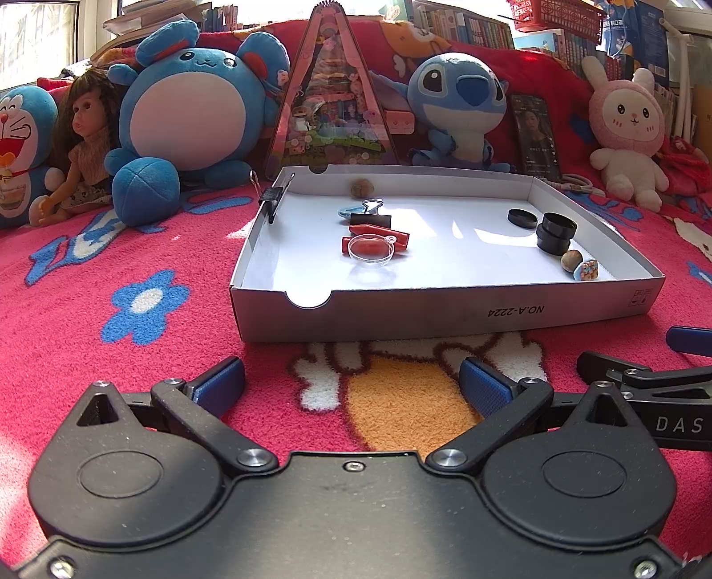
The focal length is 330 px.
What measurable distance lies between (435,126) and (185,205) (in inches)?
13.43

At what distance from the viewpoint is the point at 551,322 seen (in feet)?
0.571

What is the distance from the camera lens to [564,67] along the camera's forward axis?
0.421 meters

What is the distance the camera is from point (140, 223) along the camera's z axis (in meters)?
0.285

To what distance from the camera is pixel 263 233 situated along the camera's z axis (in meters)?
0.227

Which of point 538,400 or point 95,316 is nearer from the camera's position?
point 538,400

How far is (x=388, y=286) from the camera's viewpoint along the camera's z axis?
209 mm

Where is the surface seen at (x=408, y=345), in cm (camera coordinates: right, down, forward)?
(2.8, 3.3, 16.7)

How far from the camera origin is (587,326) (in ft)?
0.585

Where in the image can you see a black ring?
[522, 218]

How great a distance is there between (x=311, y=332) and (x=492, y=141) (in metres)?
0.475

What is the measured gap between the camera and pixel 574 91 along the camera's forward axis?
1.467 ft

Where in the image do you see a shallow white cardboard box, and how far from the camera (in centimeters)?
(446,307), 15.9 centimeters

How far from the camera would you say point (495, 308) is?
0.162 metres

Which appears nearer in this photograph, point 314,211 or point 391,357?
point 391,357

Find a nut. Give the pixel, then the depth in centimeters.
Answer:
(360, 187), 33.3 centimeters

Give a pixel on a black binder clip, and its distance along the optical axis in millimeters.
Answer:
(370, 218), 258 millimeters

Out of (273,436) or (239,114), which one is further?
(239,114)

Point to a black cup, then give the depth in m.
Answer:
[555,233], 0.249 m

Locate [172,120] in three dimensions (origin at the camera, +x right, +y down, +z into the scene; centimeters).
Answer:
(-21.2, -18.8, 31.4)

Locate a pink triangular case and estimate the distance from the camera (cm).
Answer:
(332,97), 38.2 cm

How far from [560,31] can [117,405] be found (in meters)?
0.783

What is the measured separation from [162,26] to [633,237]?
0.734 metres
